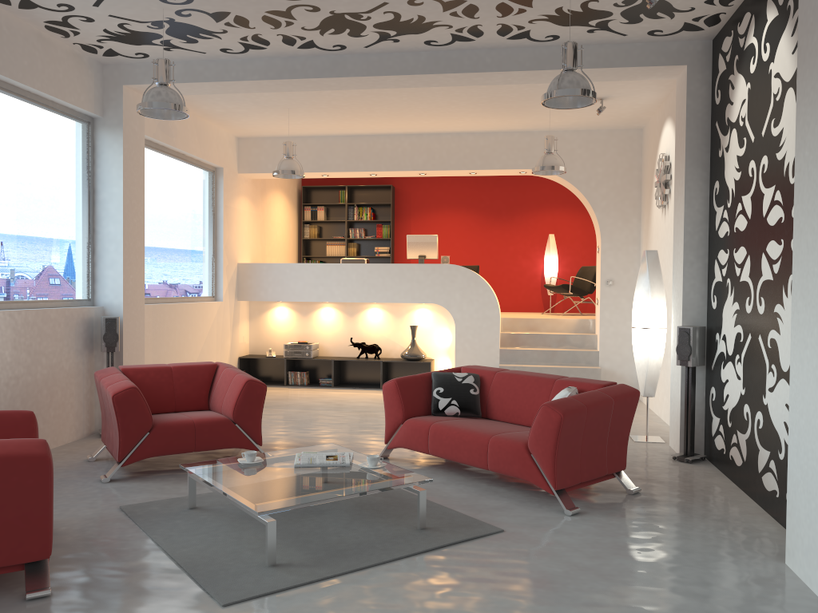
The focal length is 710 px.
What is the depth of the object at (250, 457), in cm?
446.0
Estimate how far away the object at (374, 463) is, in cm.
438.1
